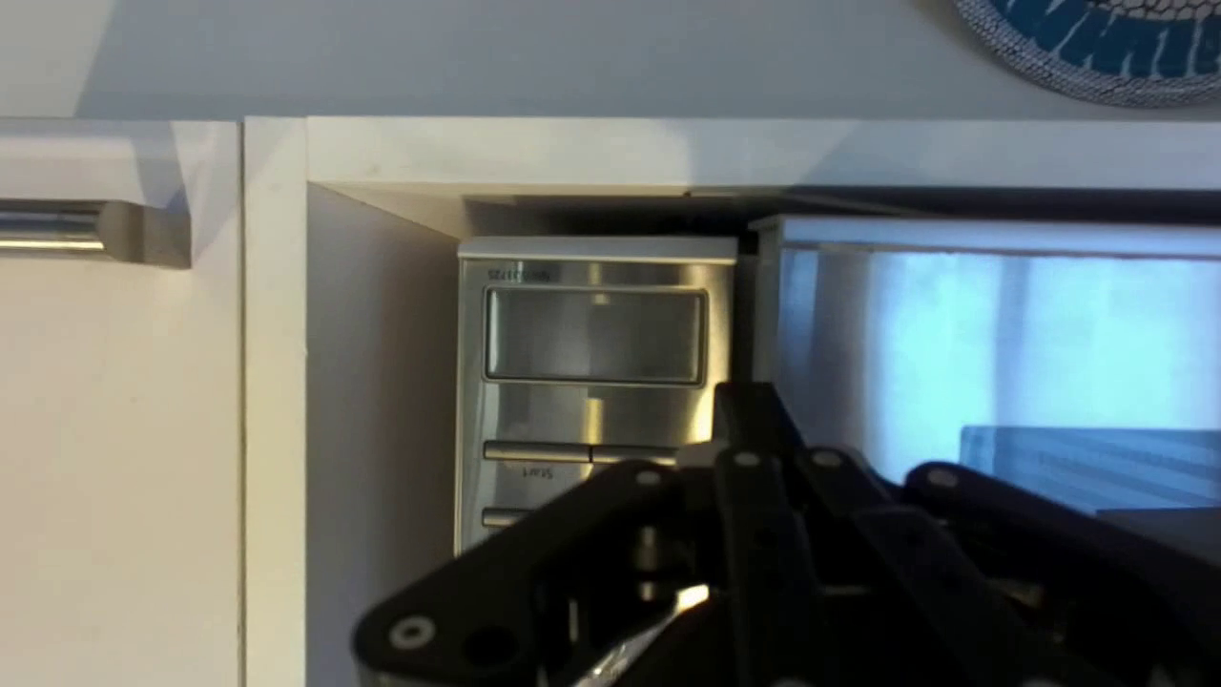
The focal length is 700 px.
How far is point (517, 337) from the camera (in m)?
0.218
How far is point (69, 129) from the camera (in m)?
0.209
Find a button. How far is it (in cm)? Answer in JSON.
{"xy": [498, 449], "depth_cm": 21.9}
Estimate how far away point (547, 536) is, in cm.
10.4
